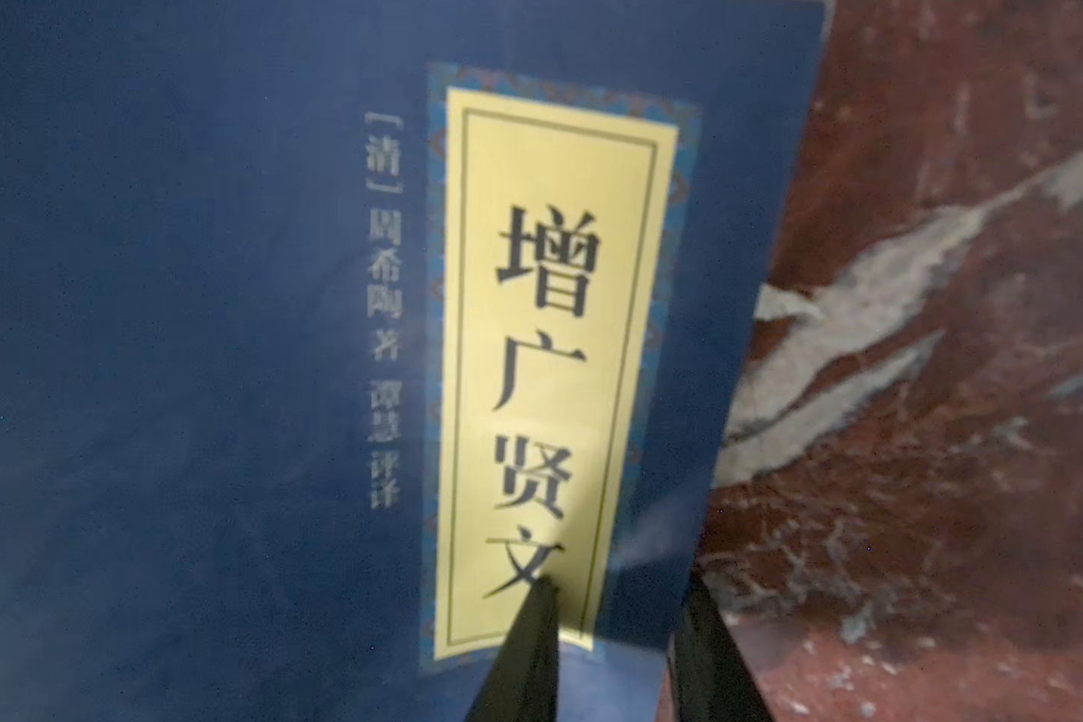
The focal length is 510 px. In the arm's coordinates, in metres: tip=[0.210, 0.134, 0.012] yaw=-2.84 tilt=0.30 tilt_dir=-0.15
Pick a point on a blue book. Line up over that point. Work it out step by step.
Blue book: at (340, 214)
Going straight down, the gripper lands at: (615, 597)
Gap right in the picture ≈ -0.035 m
Gap up in the picture ≈ 0.067 m
Picture right, in the arm's axes = (cos(yaw), sin(yaw)) = (cos(-2.84), sin(-2.84)) = (-0.955, -0.297)
Picture up, in the arm's axes = (-sin(yaw), cos(yaw)) = (0.297, -0.955)
Move = gap right × picture right + gap up × picture up = -0.035 × (-0.955, -0.297) + 0.067 × (0.297, -0.955) = (0.053, -0.054) m
New position = tip + move = (0.210, 0.134) + (0.053, -0.054) = (0.263, 0.080) m
Distance to move = √(0.053² + (-0.054)²) = 0.076 m
Lined up to begin with (within 0.02 m)? 0.076 ≥ 0.02, so no
